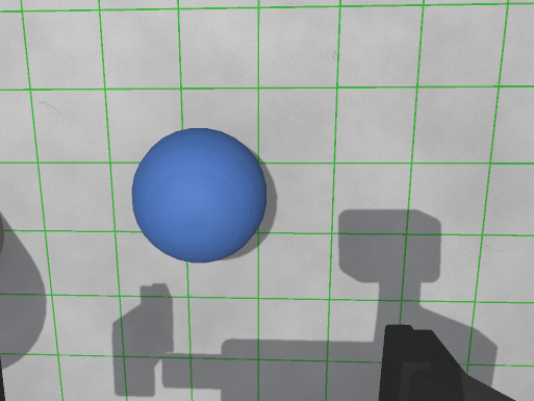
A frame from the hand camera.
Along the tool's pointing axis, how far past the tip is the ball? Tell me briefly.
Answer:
82 mm or so.
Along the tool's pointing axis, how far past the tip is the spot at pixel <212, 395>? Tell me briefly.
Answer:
136 mm or so.
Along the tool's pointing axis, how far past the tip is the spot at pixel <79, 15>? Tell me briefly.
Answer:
140 mm or so.
